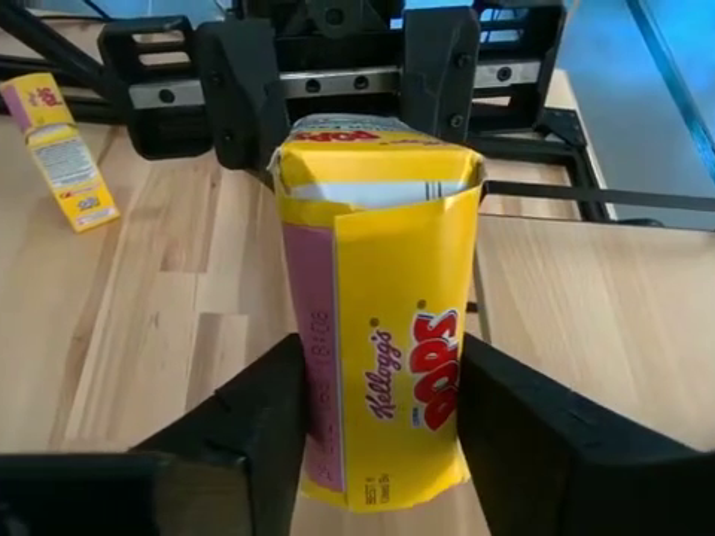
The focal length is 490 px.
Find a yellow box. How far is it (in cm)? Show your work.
Position in the image: (33, 97)
Opposite edges: (21, 76), (97, 225)
Apparent size = sqrt((97 - 21)**2 + (225 - 76)**2) = 167 px
Actual size ~ 13.9 cm
Depth = focal length * actual size / apparent size = 490 * 13.9 / 167 = 40.8 cm
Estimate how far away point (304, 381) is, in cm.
9.2
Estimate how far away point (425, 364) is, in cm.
9.1
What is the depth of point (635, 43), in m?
2.311
